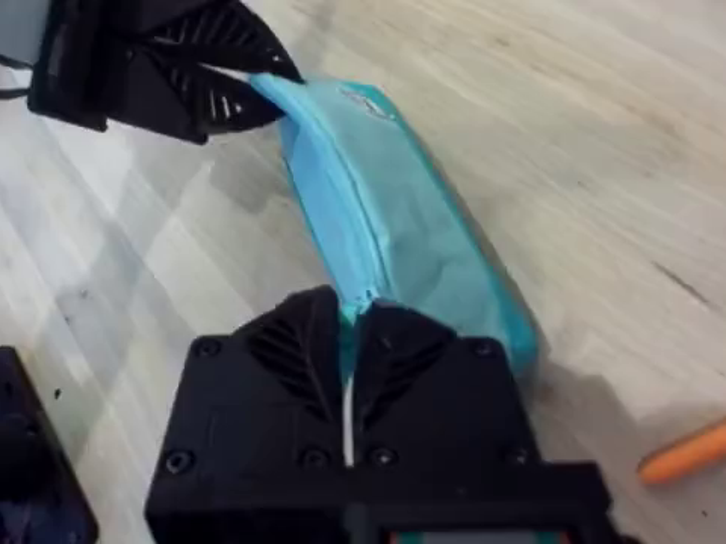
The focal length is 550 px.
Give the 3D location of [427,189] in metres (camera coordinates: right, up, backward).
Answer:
(0.033, 0.043, -0.287)

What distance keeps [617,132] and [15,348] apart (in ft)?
1.658

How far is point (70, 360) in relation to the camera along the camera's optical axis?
451 millimetres

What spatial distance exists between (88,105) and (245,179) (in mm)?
141

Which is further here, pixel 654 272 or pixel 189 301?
pixel 189 301

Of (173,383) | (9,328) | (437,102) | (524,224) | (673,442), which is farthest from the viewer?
(9,328)

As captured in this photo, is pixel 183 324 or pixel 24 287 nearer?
pixel 183 324

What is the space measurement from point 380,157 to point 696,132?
161 millimetres

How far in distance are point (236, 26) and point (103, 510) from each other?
0.348m

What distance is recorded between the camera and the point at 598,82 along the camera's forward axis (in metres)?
0.312

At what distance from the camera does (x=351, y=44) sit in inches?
15.48

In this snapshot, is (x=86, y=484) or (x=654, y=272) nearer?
(x=654, y=272)

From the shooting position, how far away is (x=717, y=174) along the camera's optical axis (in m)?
0.278

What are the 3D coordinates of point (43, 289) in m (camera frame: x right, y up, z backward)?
(-0.287, -0.016, -0.486)

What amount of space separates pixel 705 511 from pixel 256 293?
0.277 metres

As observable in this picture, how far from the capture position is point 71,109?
277 mm

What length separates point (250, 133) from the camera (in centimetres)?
41.8

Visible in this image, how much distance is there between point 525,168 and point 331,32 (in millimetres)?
185

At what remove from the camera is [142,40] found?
0.281 meters

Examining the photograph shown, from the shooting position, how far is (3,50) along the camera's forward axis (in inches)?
10.28

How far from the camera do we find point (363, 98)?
32.6 centimetres

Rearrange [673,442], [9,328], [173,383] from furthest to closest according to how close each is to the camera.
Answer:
[9,328]
[173,383]
[673,442]

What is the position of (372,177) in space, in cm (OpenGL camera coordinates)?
(0.5, 4.5, -26.5)
